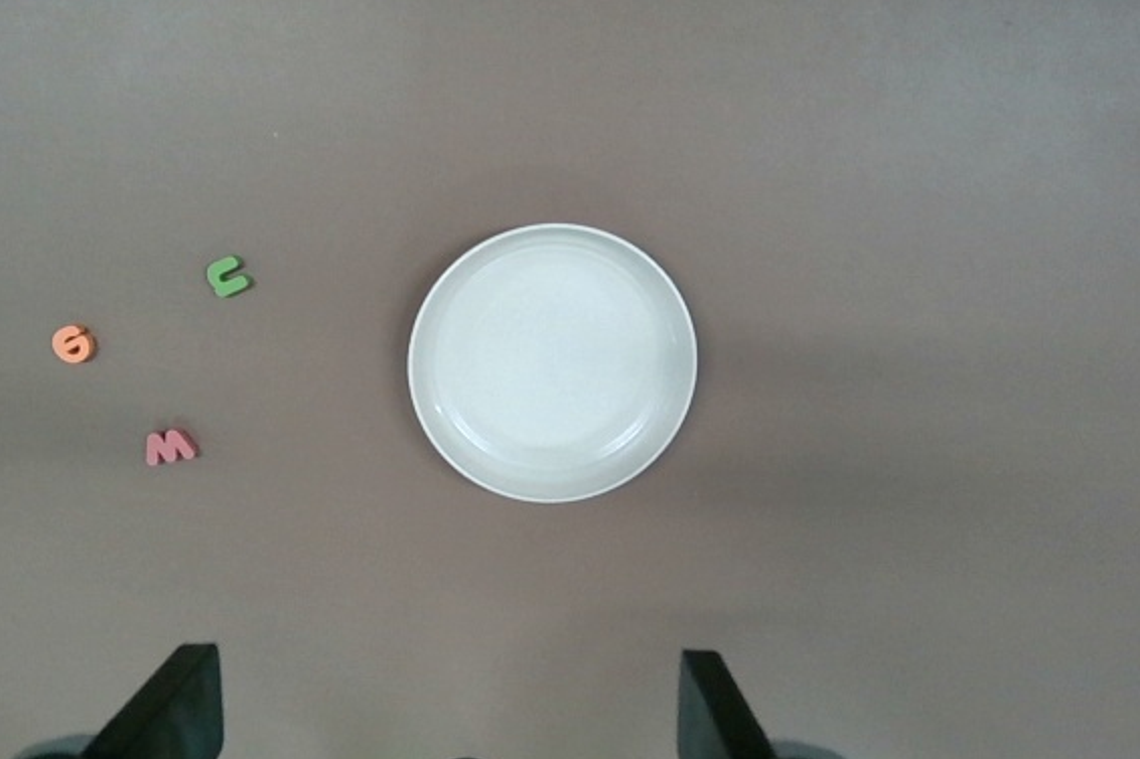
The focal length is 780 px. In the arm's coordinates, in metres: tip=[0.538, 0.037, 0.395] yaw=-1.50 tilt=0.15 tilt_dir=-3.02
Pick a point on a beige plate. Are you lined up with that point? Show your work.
Beige plate: at (554, 361)
Spot straight below the gripper: (482, 322)
Error right in the image ≈ 0.051 m
Error up in the image ≈ -0.030 m
Image right, in the arm's axes = (cos(yaw), sin(yaw)) = (cos(-1.50), sin(-1.50)) = (0.071, -0.997)
Image up, in the arm's axes = (-sin(yaw), cos(yaw)) = (0.997, 0.071)
Move = error right * image right + error up * image up = 0.051 * (0.071, -0.997) + (-0.030) * (0.997, 0.071) = (-0.026, -0.053) m
Goal = tip + move = (0.538, 0.037) + (-0.026, -0.053) = (0.512, -0.016) m
Length of the move = sqrt((-0.026)^2 + (-0.053)^2) = 0.059 m
Lined up (within 0.02 m)? 0.059 >= 0.02, so no
